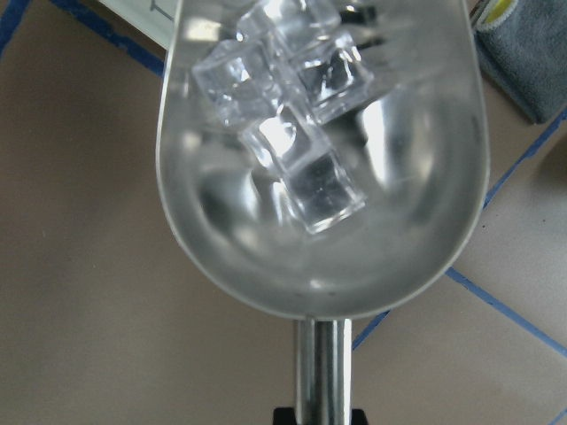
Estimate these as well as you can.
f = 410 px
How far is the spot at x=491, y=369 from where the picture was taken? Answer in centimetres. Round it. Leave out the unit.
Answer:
51
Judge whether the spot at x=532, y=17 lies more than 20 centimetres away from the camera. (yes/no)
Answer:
Yes
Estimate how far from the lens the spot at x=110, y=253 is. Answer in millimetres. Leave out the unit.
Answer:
329
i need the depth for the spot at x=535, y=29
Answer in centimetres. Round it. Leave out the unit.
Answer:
32
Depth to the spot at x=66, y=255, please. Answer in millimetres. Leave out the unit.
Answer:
321
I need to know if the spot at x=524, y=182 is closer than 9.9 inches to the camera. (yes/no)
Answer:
No
